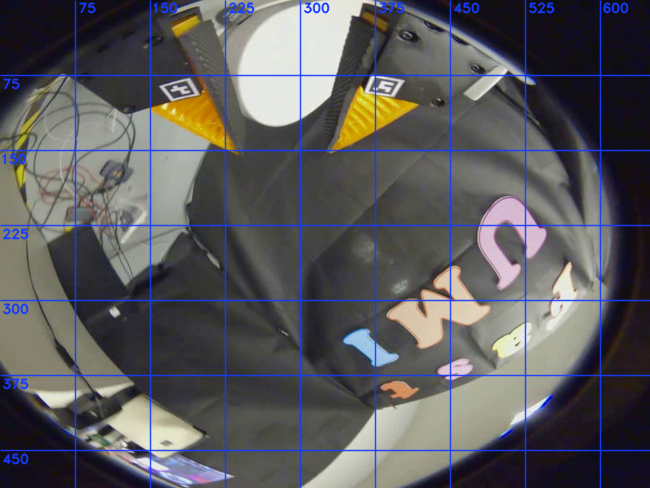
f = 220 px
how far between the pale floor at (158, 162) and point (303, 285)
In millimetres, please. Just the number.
784
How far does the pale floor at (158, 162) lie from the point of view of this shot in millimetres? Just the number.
507
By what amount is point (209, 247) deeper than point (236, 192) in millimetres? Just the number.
147
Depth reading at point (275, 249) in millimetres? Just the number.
900
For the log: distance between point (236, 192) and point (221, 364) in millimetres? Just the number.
906
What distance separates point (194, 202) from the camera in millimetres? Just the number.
905
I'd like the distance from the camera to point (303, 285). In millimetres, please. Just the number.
935
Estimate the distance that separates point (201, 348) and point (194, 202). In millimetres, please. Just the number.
797
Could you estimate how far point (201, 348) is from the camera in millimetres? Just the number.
790
